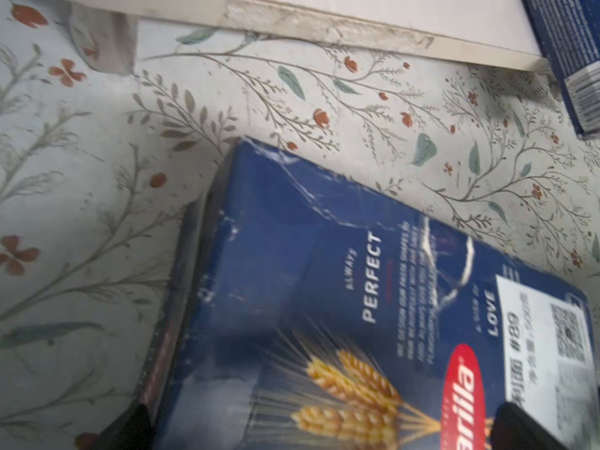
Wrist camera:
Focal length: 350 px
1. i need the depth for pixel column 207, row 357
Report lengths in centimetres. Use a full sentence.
Along the camera's viewing axis, pixel column 207, row 357 is 9 cm out.
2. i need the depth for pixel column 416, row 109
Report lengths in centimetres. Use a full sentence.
Along the camera's viewing axis, pixel column 416, row 109 is 26 cm out.
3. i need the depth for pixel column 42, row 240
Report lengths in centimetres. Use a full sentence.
Along the camera's viewing axis, pixel column 42, row 240 is 14 cm out.
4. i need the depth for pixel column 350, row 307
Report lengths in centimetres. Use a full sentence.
Along the camera's viewing axis, pixel column 350, row 307 is 11 cm out.
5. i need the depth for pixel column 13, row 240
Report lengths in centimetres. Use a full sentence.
Along the camera's viewing axis, pixel column 13, row 240 is 14 cm out.
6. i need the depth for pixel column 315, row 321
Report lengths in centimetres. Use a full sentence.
Along the camera's viewing axis, pixel column 315, row 321 is 10 cm out.
